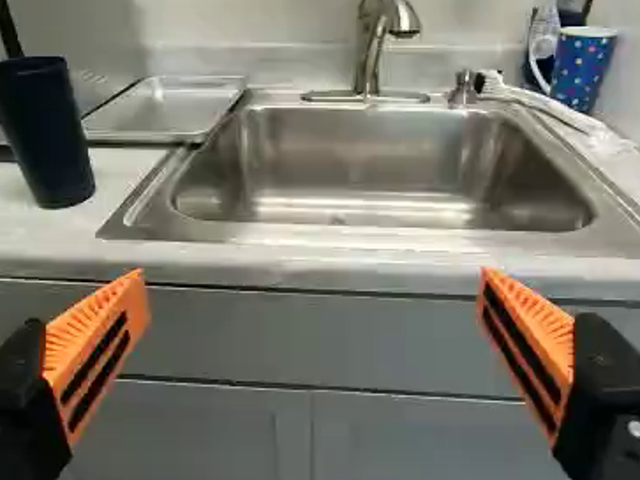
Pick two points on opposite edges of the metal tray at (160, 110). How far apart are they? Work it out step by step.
Physical span ≈ 21.7 cm
Endpoints: (97, 110), (228, 110)
Span in the image = 228 − 97 = 131 px
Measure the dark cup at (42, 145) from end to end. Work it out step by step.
Physical span ≈ 16.9 cm
Endpoints: (21, 58), (58, 207)
Span in the image = √((58 − 21)² + (207 − 58)²) = 154 px
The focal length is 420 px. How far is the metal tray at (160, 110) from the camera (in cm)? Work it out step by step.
Depth = focal length × physical span / span in the image = 420 × 21.7 / 131 = 69.6 cm
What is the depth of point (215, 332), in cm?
44.9
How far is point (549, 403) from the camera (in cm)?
12.5
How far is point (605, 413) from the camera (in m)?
0.107
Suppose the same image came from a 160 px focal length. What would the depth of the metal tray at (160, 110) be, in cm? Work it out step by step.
Depth = focal length × physical span / span in the image = 160 × 21.7 / 131 = 26.5 cm
